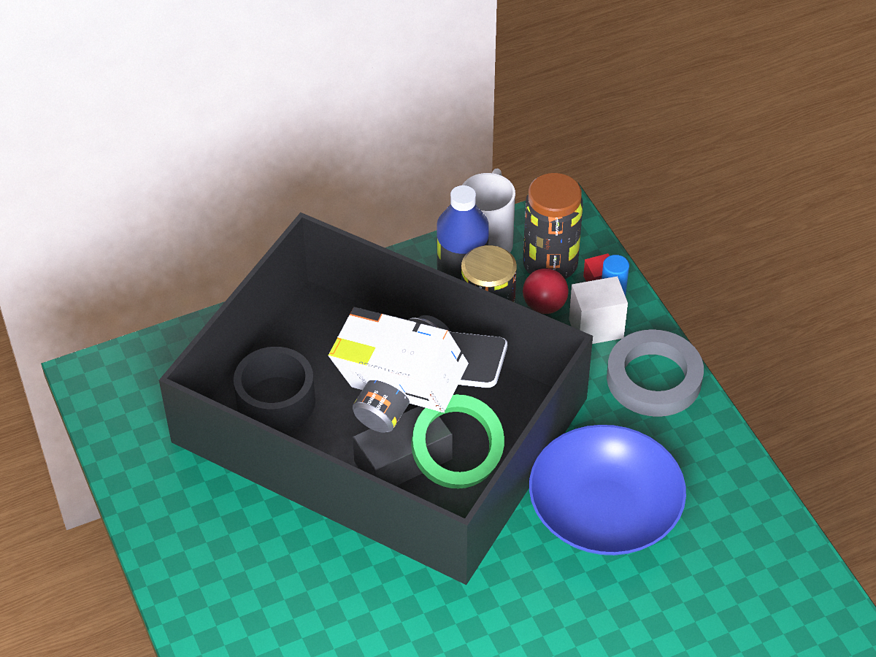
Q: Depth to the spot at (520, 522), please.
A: The estimated depth of the spot at (520, 522) from the camera is 2.06 metres.
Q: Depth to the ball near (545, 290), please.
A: The estimated depth of the ball near (545, 290) from the camera is 2.21 metres.
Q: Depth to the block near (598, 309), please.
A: The estimated depth of the block near (598, 309) from the camera is 2.17 metres.
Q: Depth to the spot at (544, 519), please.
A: The estimated depth of the spot at (544, 519) from the camera is 2.02 metres.
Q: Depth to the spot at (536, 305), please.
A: The estimated depth of the spot at (536, 305) from the camera is 2.22 metres.
